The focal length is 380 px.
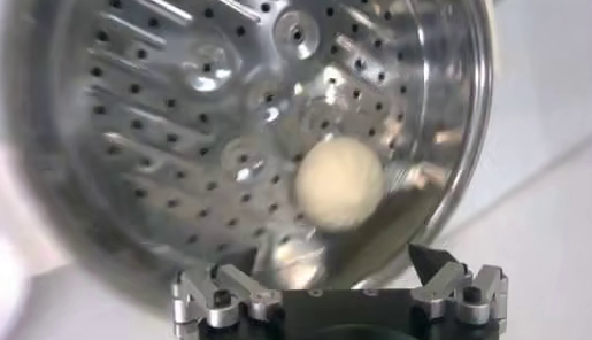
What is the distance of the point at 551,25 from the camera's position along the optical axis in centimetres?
53.7

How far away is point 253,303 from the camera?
15.0 centimetres

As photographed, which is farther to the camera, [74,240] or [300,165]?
[300,165]

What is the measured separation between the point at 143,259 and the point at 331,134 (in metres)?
0.171

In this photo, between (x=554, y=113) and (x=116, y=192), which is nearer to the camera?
(x=116, y=192)

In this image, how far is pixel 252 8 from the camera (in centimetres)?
27.2

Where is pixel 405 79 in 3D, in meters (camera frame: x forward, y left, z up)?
(0.320, -0.094, 0.078)

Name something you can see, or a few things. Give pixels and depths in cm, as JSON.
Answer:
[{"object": "baozi", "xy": [339, 182], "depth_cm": 29.7}]

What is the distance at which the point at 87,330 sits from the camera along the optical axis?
0.439 m

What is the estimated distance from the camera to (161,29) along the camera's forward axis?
258mm

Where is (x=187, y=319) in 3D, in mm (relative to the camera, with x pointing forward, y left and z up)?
(166, 46, -65)

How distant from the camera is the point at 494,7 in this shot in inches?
19.69

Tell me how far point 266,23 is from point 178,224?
0.543 ft

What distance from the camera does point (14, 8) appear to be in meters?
0.183

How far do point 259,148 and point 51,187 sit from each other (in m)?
0.139

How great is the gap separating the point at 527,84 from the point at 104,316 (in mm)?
647

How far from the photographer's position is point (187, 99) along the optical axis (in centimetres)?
27.6

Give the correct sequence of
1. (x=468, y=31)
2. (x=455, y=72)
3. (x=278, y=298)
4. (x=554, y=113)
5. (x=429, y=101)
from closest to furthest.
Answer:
(x=278, y=298) → (x=468, y=31) → (x=455, y=72) → (x=429, y=101) → (x=554, y=113)
